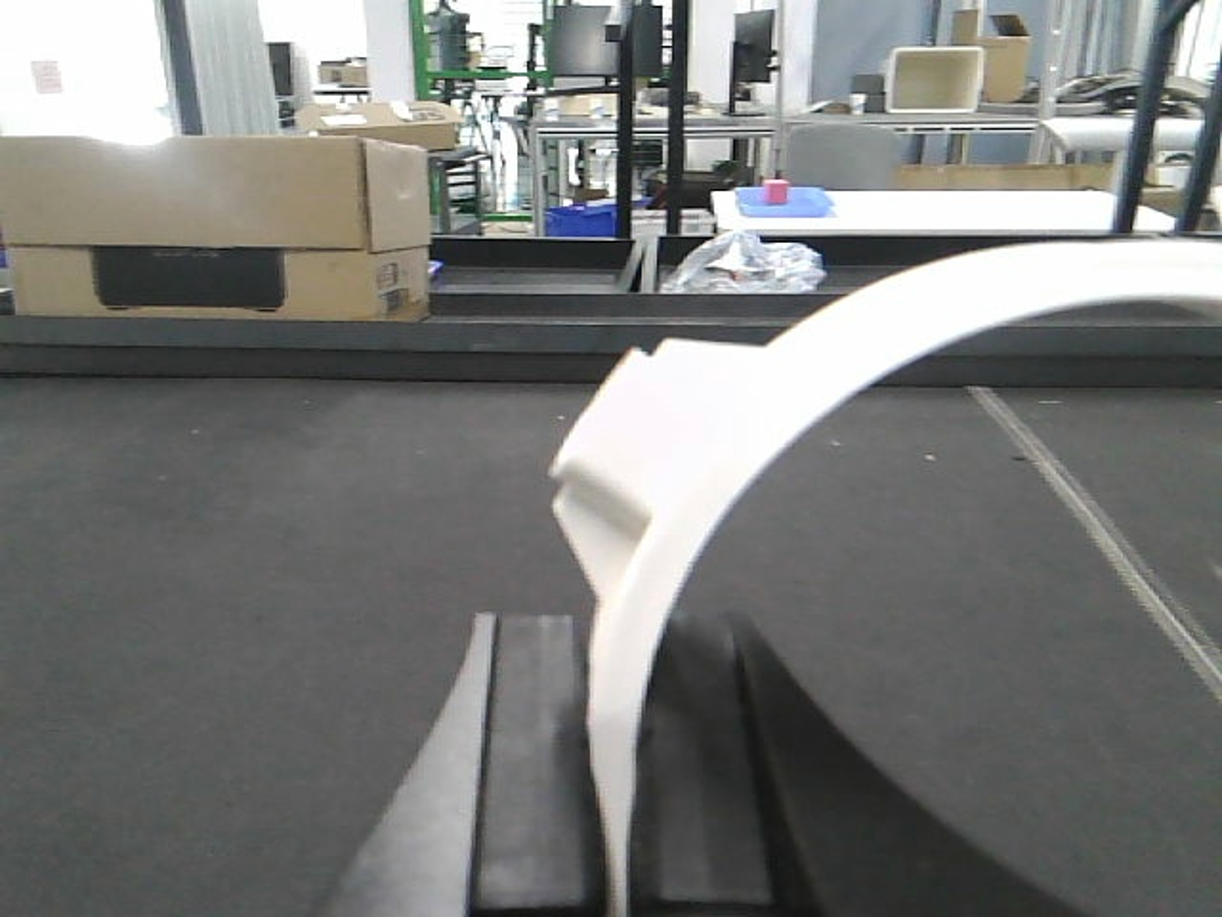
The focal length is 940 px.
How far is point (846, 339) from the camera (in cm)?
9.4
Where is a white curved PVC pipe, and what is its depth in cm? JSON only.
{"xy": [684, 425], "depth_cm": 9.3}
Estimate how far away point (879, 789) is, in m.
0.08
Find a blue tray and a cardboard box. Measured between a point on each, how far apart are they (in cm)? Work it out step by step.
Blue tray: at (808, 201), depth ≈ 225.4 cm
Cardboard box: at (218, 228), depth ≈ 111.7 cm
Difference in the image plane ≈ 98.2 cm
Depth difference = 225.4 − 111.7 = 113.7 cm
Straight-line distance = √(difference in the image plane² + depth difference²) = √(98.2² + 113.7²) = 150.2 cm
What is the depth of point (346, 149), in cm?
107.6
